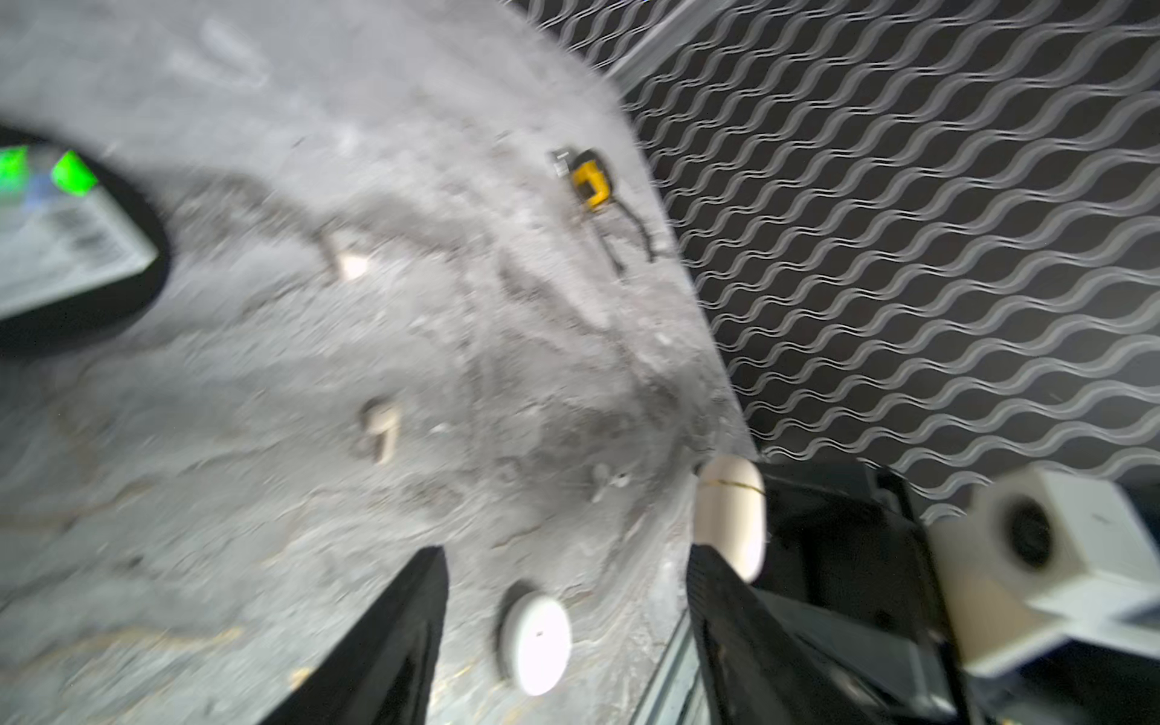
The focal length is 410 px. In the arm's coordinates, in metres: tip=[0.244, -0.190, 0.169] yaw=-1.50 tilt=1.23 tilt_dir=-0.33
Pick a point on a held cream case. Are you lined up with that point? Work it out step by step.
Held cream case: at (733, 521)
Spot straight below the gripper: (314, 601)
Gap right in the picture ≈ 0.077 m
Gap up in the picture ≈ 0.020 m
Picture right, in the arm's axes = (cos(yaw), sin(yaw)) = (cos(-1.50), sin(-1.50)) = (0.071, -0.997)
Picture up, in the arm's axes = (-sin(yaw), cos(yaw)) = (0.997, 0.071)
Move = gap right × picture right + gap up × picture up = 0.077 × (0.071, -0.997) + 0.020 × (0.997, 0.071) = (0.025, -0.075) m
Goal = tip + move = (0.244, -0.190) + (0.025, -0.075) = (0.269, -0.265) m
Length of the move = √(0.025² + (-0.075)²) = 0.079 m
Lined up (within 0.02 m)? 0.079 ≥ 0.02, so no
